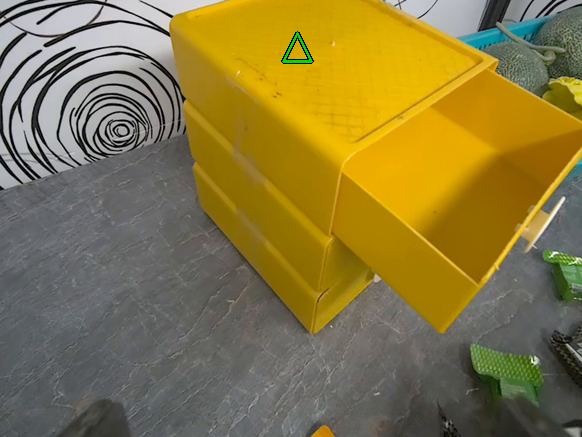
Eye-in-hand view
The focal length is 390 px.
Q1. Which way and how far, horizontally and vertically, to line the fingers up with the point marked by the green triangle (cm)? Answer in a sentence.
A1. Aligning the claw with the point marked by the green triangle in the gripper frame takes 0.8 centimeters left and 4.0 centimeters up.

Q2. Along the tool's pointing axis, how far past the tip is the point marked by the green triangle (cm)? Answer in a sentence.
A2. Counting only the direction the gripper points, the point marked by the green triangle is ahead of the jaw tips by 26.7 centimeters.

